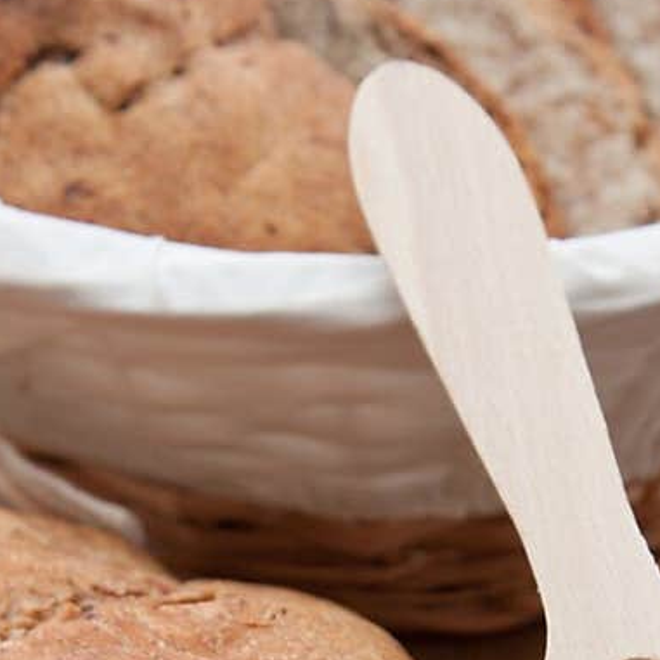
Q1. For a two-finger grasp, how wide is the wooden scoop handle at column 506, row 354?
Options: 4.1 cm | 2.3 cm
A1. 2.3 cm

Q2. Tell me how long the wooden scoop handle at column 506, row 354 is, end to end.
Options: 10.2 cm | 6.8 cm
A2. 10.2 cm

